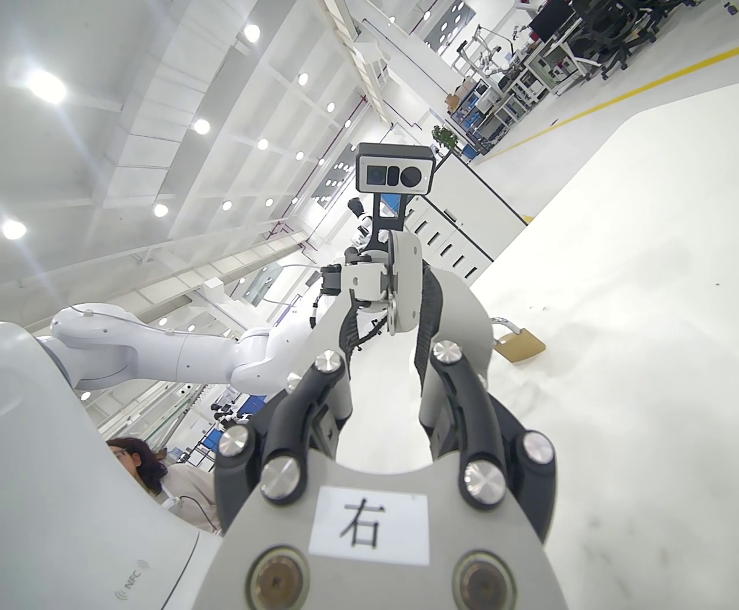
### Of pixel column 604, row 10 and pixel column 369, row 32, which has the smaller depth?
pixel column 604, row 10

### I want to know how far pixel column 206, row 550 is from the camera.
~1.0 ft

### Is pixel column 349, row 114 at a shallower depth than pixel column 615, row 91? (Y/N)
N

